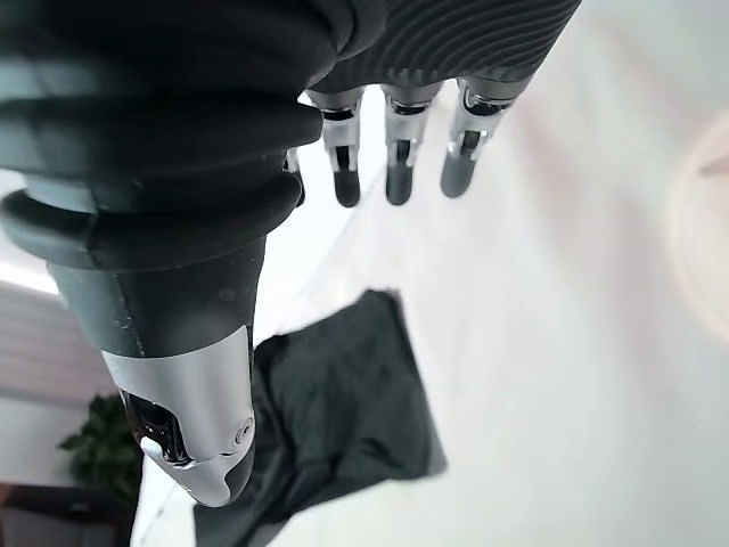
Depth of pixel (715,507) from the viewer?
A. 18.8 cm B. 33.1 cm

A

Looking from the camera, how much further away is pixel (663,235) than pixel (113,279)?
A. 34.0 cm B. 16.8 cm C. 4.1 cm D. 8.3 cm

B

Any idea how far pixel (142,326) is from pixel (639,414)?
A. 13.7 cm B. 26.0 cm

B

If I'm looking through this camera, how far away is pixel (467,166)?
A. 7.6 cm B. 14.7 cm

B

